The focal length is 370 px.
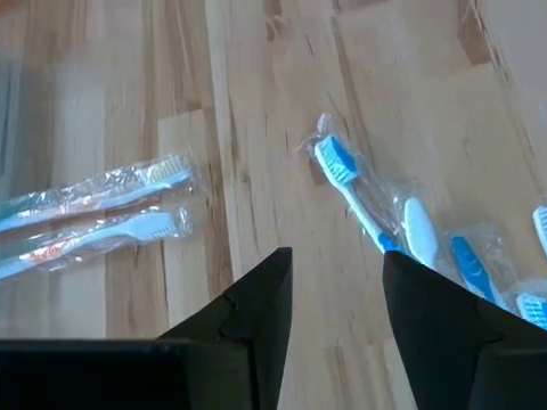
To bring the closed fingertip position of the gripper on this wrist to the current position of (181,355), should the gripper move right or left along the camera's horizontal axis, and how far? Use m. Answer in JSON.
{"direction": "left", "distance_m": 0.028}

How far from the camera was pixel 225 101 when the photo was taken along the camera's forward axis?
10.04 inches

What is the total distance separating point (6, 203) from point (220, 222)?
0.173 metres

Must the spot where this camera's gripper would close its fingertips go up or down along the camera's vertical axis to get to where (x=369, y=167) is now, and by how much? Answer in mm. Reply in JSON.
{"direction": "up", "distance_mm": 42}

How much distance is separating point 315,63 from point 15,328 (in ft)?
0.870

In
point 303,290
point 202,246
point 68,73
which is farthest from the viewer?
point 68,73

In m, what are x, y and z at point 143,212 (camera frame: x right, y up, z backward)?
(-0.085, -0.005, -0.248)

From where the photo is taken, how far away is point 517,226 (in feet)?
0.597

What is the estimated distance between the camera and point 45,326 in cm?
25.0

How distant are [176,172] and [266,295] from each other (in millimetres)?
183

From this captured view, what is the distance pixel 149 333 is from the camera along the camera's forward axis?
228 millimetres

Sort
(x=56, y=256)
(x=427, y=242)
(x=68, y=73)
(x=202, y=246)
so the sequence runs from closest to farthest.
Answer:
(x=427, y=242) < (x=202, y=246) < (x=56, y=256) < (x=68, y=73)

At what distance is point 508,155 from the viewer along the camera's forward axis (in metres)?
0.192

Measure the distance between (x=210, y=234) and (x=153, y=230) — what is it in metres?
0.036

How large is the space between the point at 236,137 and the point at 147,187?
0.222 ft

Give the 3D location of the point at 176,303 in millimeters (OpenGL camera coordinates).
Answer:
(-58, -60, -227)

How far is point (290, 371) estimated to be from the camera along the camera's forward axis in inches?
7.79

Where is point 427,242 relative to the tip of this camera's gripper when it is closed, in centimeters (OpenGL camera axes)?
(5.7, 0.2, -6.8)

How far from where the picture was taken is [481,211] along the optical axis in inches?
7.44

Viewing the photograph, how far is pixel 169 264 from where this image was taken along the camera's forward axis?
0.236m

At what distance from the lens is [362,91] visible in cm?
22.8

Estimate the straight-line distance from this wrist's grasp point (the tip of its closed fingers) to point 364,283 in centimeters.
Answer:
9.8

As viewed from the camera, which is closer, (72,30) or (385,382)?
(385,382)

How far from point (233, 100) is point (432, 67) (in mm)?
130

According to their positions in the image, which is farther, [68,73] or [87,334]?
[68,73]

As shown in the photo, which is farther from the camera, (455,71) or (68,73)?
(68,73)

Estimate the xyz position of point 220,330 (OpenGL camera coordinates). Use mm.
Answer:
(-9, -21, -62)
